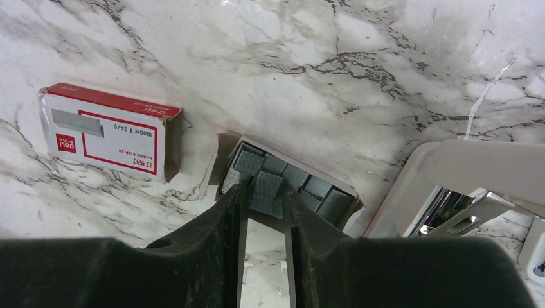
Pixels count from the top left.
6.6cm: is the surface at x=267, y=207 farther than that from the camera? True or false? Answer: true
